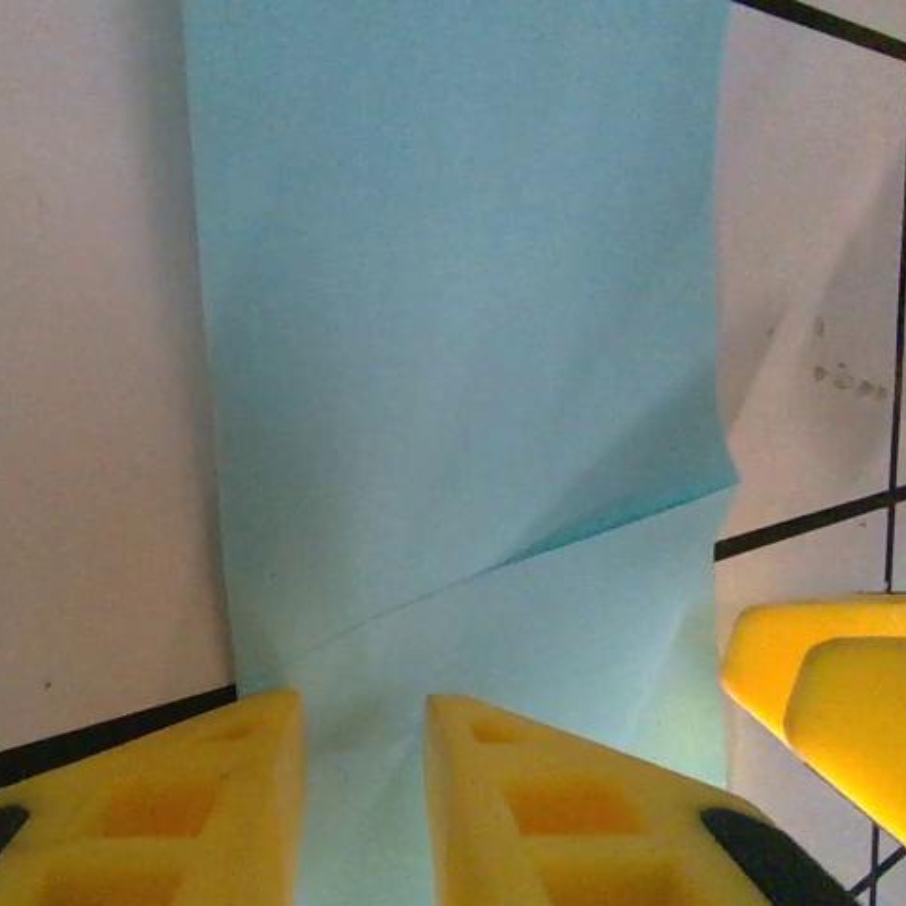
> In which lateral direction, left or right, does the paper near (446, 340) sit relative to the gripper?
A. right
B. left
A
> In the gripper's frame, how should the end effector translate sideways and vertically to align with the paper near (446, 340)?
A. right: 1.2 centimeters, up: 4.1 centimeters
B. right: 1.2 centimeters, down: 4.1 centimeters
A
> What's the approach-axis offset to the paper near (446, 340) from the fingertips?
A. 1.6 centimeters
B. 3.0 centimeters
B
